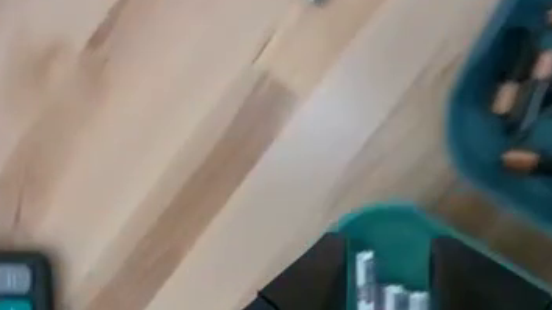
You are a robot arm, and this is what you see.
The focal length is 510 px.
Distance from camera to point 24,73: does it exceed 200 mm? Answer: Yes.
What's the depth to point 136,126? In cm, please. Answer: Approximately 32.7 cm.
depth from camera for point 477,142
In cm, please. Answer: 26.7 cm.
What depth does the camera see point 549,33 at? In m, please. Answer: That's 0.263 m.
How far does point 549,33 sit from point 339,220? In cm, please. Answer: Straight line: 15.9 cm.
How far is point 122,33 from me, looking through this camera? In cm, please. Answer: About 32.8 cm.
